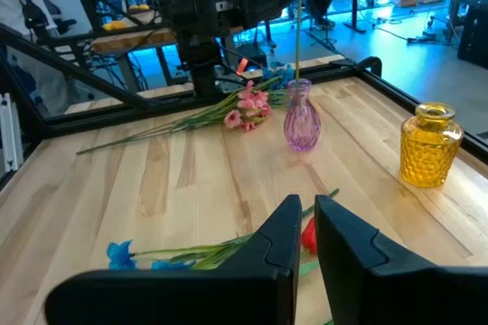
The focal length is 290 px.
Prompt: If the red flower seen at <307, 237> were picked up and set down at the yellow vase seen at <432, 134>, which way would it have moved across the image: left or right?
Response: right

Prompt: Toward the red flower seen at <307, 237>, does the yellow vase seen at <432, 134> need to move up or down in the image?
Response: down

